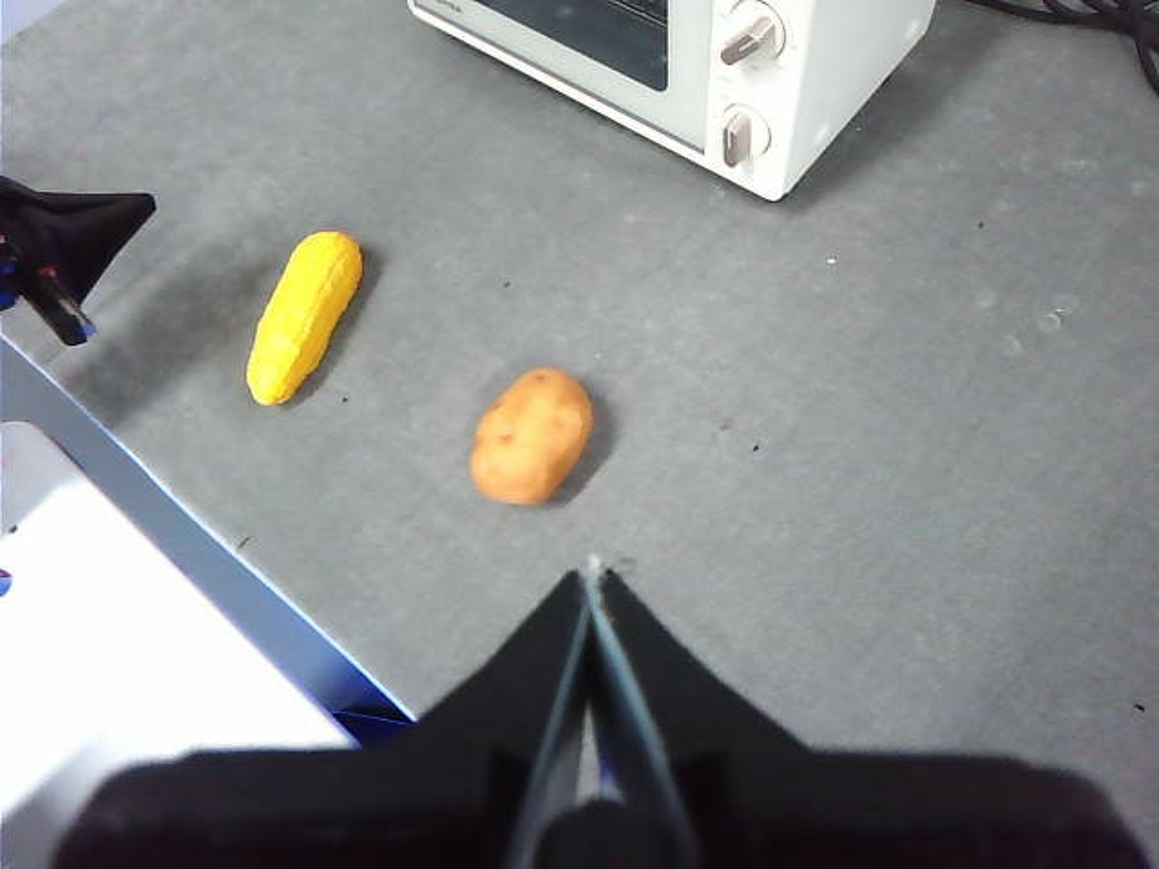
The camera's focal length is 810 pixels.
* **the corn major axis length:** 13.0 cm
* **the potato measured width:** 6.3 cm
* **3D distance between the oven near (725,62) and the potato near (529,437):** 24.4 cm
